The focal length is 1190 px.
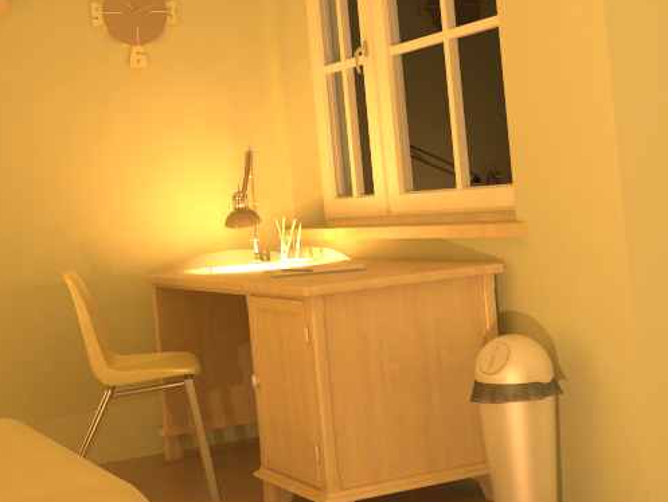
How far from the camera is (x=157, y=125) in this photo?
4745mm

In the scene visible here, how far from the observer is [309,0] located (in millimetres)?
4934

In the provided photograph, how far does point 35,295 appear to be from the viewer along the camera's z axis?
4.51m

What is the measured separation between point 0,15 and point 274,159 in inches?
51.9

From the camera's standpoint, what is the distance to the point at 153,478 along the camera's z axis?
433cm

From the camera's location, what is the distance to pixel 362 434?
3519mm

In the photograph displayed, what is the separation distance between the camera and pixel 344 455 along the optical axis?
3492 mm

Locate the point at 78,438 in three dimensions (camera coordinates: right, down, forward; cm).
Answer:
(-99, 73, 460)

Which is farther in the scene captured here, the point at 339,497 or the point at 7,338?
the point at 7,338

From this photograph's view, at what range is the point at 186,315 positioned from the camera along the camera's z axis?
182 inches

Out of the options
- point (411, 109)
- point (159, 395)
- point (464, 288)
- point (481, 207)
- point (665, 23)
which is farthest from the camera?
point (159, 395)

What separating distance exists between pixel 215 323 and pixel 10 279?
82 cm

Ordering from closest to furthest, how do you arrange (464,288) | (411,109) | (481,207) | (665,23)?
(665,23)
(464,288)
(481,207)
(411,109)

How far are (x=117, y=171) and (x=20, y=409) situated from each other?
996mm

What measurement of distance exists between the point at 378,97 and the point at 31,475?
242 centimetres

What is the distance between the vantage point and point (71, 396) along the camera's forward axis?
4585 mm

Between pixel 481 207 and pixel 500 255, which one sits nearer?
pixel 500 255

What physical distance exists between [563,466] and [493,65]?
128 centimetres

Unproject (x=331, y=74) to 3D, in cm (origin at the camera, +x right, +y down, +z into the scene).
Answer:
(-1, -72, 490)

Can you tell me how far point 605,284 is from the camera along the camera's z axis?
11.0 ft

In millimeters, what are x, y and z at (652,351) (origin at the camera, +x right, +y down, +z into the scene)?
(845, 266, 3318)

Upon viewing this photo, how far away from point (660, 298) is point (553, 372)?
13.9 inches
